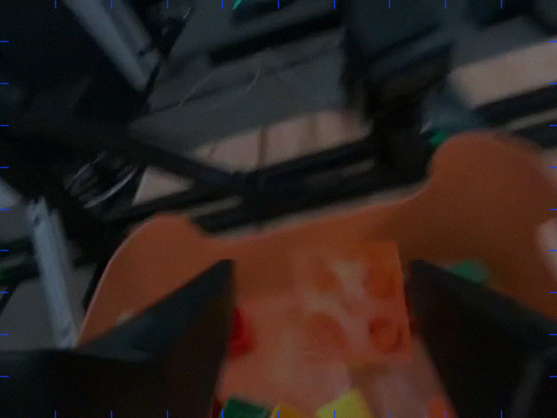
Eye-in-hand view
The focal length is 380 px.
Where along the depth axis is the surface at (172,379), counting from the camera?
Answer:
about 6.2 cm
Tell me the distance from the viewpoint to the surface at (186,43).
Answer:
about 73.8 cm
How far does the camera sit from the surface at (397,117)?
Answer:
about 32.6 cm
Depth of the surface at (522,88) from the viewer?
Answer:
about 41.7 cm
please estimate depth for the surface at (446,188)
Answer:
about 24.4 cm
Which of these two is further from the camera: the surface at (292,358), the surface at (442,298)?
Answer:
the surface at (292,358)
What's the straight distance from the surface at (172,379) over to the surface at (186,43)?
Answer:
about 77.8 cm
